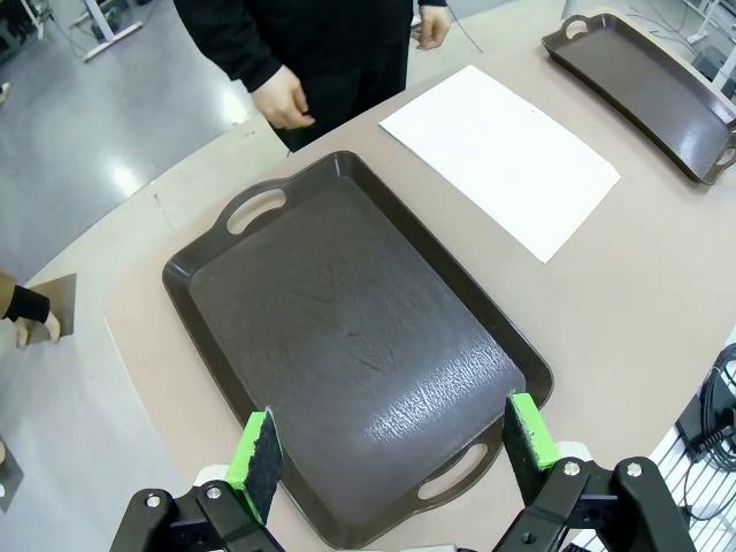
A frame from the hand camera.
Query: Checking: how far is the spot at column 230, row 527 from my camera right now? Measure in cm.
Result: It's 7.5 cm away.
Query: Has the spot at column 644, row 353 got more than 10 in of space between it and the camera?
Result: Yep.
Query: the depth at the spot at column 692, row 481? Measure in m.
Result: It's about 0.460 m away.
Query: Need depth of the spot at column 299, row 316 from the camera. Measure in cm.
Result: The spot at column 299, row 316 sits about 46.2 cm away.
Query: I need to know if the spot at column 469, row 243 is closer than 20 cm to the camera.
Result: Nope.
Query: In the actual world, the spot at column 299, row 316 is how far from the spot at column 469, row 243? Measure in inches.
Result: roughly 8.7 in
